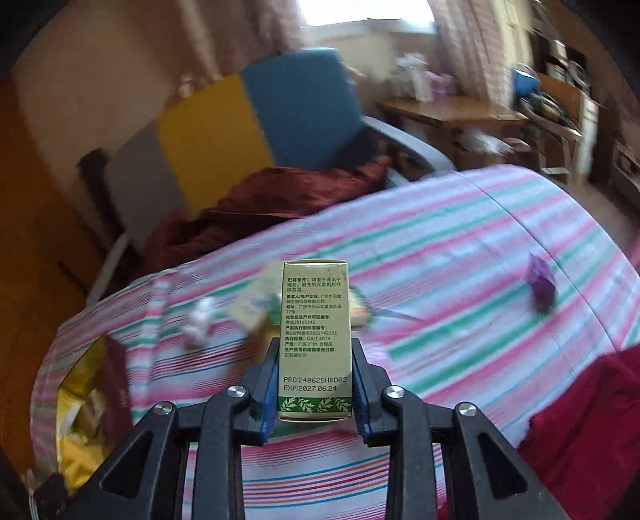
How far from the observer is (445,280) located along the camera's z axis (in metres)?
0.28

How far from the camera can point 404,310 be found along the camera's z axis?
0.896 feet

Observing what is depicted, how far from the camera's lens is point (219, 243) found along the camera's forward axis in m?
0.53

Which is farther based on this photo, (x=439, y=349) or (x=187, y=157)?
(x=187, y=157)

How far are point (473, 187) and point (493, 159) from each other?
56.2 cm

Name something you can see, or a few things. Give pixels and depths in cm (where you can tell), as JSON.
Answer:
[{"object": "purple packet", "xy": [540, 282]}, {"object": "small green-and-cream carton", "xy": [315, 340], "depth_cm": 10.2}]

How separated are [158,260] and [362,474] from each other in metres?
0.65

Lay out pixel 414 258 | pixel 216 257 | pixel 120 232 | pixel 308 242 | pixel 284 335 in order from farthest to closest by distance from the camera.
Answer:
1. pixel 120 232
2. pixel 216 257
3. pixel 308 242
4. pixel 414 258
5. pixel 284 335

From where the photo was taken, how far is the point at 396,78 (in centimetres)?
84.3

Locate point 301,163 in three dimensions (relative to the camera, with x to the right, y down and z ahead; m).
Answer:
(-0.046, -0.433, 0.838)

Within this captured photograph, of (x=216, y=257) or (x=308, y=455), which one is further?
(x=216, y=257)

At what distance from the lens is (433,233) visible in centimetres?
33.5

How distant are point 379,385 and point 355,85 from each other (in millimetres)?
1274

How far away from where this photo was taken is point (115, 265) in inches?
31.07

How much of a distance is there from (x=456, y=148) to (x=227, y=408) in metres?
1.04

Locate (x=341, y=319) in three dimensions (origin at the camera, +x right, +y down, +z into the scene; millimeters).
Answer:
(12, 17, 105)

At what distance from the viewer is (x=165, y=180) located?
79.9 centimetres

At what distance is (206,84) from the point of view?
0.74 m
